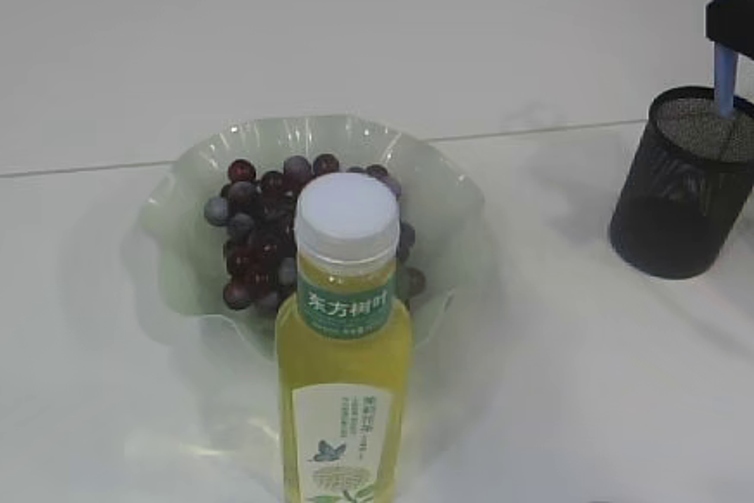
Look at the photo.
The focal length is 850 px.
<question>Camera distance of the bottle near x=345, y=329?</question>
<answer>13.9 inches</answer>
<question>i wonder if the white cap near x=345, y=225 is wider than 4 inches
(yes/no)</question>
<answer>No</answer>
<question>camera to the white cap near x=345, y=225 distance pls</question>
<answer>12.5 inches</answer>
